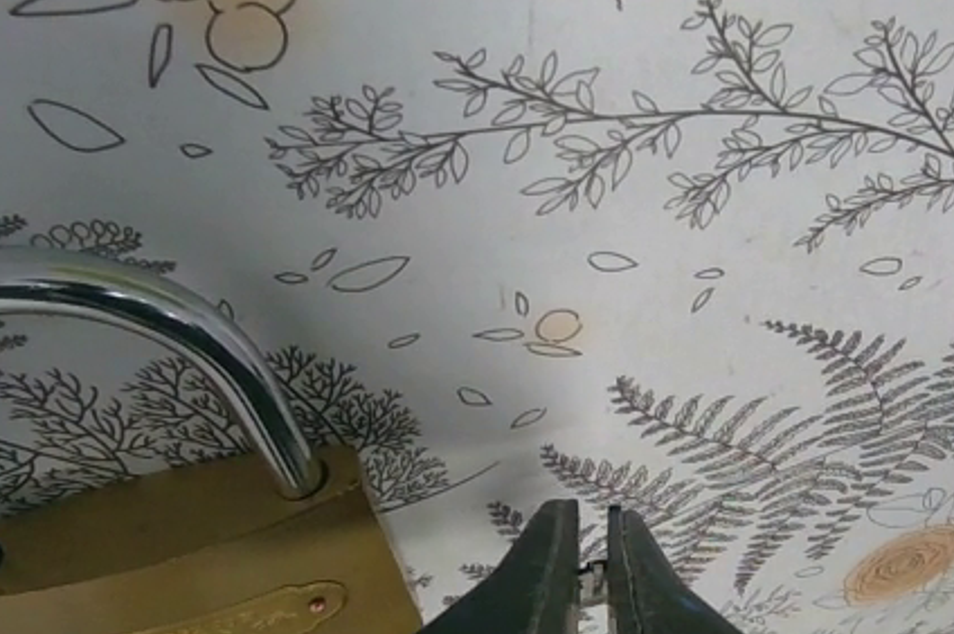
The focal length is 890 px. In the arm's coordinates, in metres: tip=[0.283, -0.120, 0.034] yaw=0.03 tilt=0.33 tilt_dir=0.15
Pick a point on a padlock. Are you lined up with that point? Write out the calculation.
Padlock: pixel (196, 567)
Where the gripper would land: (557, 437)
Error right in the image ≈ -0.062 m
Error up in the image ≈ 0.010 m, after correcting for the viewing angle (in raw pixels, the point is below the landing spot)
Image right, in the arm's axes = (cos(yaw), sin(yaw)) = (cos(0.03), sin(0.03)) = (1.000, 0.030)
Image up, in the arm's axes = (-sin(yaw), cos(yaw)) = (-0.030, 1.000)
Move = error right × image right + error up × image up = -0.062 × (1.000, 0.030) + 0.010 × (-0.030, 1.000) = (-0.062, 0.008) m
New position = tip + move = (0.283, -0.120) + (-0.062, 0.008) = (0.221, -0.112) m
Length of the move = √((-0.062)² + 0.008²) = 0.063 m
Lined up (within 0.02 m)? 0.063 ≥ 0.02, so no
